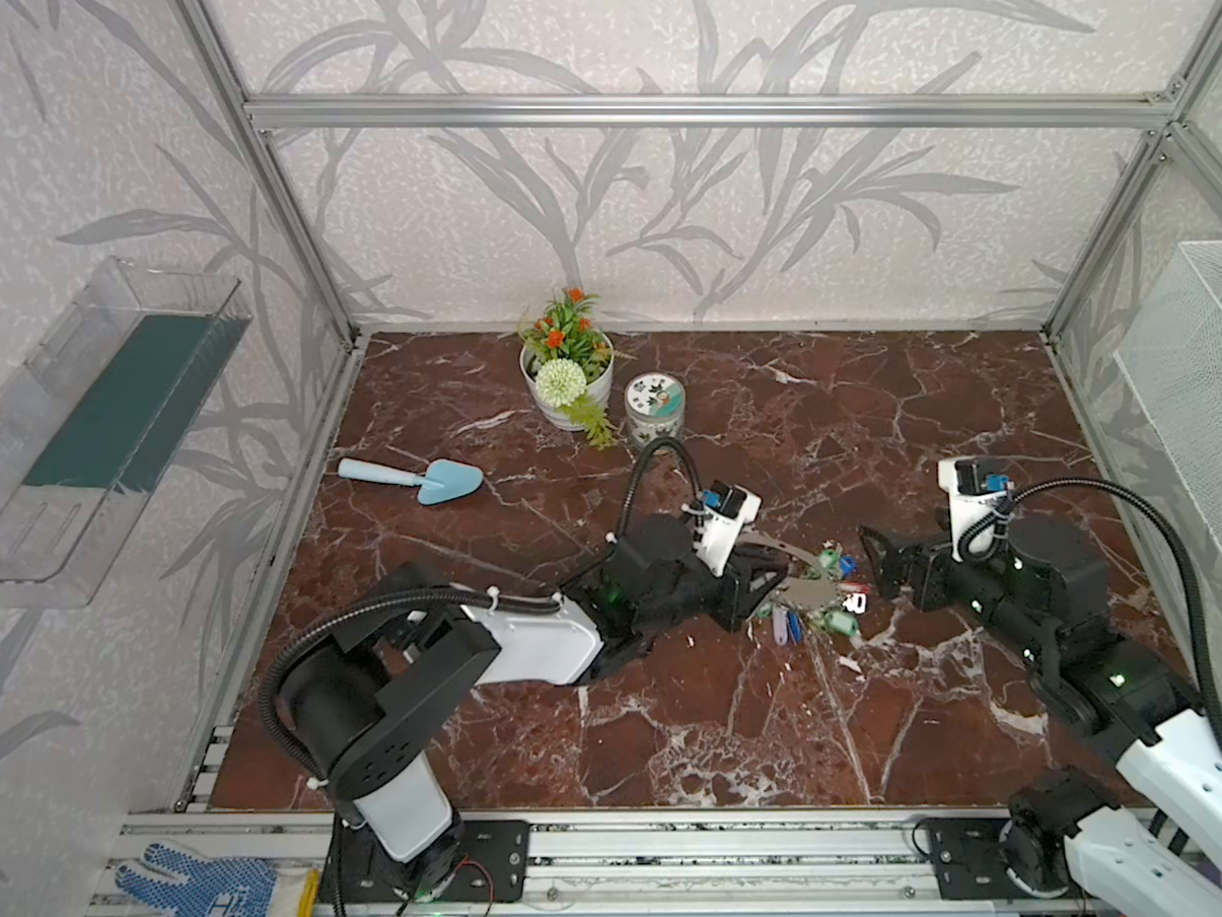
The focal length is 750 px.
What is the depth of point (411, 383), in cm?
117.5
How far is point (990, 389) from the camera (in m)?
1.168
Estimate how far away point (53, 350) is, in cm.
69.1
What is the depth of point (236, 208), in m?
0.991
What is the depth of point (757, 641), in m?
0.902
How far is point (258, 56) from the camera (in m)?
0.930
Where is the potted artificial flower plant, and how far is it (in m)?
(565, 360), 0.989 m
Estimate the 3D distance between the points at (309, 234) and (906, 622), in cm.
99.4
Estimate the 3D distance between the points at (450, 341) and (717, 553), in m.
0.673
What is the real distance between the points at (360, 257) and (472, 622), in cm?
85.3
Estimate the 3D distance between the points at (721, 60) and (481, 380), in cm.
59.0
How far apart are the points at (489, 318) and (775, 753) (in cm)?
81.6
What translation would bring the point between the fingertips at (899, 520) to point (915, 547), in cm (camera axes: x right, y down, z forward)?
-1.4, 0.8, -9.6
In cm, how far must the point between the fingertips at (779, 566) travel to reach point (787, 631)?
10.0
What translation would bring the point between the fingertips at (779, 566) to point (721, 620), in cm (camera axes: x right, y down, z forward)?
-7.0, 4.0, -6.8
